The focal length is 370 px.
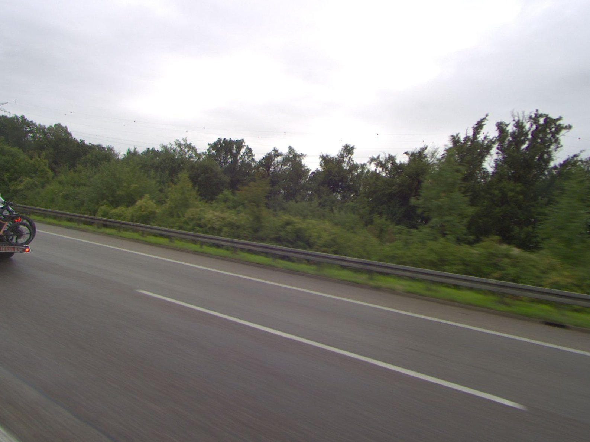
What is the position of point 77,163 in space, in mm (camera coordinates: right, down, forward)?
(-20189, -5080, 33343)

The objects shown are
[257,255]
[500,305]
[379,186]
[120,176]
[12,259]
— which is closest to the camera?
[12,259]

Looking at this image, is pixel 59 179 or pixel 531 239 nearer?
pixel 59 179

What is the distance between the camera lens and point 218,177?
2302 inches

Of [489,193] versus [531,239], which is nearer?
[531,239]

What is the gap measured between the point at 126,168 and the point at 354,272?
931 inches

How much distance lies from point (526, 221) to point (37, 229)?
50.0 metres

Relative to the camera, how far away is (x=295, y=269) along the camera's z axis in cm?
1330

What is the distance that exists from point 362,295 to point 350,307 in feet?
7.12

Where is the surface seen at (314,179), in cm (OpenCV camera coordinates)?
(407, -854, 7840)

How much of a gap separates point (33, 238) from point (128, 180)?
22.2 metres

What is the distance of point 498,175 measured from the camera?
46344 millimetres

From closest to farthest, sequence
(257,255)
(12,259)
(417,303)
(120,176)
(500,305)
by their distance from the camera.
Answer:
(12,259) → (417,303) → (500,305) → (257,255) → (120,176)

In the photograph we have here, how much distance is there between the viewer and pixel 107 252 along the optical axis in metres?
11.8

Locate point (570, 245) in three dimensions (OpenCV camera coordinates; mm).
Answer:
(10623, 903, 14538)

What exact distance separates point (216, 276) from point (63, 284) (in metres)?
3.94

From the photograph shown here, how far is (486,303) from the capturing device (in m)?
10.4

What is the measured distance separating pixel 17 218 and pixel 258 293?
480 centimetres

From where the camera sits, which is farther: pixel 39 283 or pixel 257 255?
pixel 257 255

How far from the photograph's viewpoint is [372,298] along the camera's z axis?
9.51 metres

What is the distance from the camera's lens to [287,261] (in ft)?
50.9

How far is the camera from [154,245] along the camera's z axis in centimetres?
1682

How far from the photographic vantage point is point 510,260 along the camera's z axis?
552 inches
